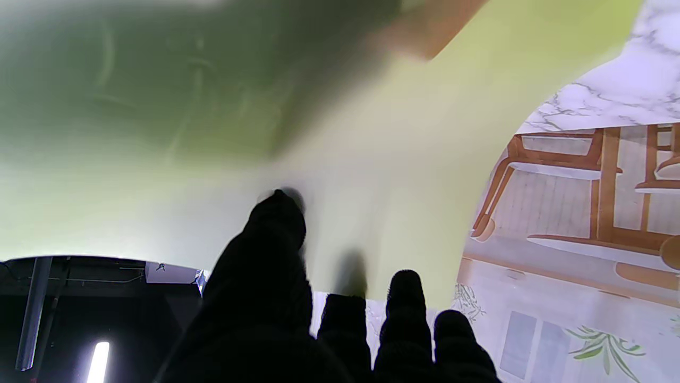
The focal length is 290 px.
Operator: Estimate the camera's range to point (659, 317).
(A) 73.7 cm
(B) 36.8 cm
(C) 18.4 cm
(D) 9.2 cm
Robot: (B)
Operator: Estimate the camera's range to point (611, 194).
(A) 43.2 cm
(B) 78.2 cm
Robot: (A)
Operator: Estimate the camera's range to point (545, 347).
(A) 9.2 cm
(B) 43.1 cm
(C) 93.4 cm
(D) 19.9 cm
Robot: (B)
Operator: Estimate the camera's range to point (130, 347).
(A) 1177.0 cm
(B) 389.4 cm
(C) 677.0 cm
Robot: (B)
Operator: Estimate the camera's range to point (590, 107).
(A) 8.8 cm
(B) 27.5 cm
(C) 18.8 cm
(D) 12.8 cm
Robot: (B)
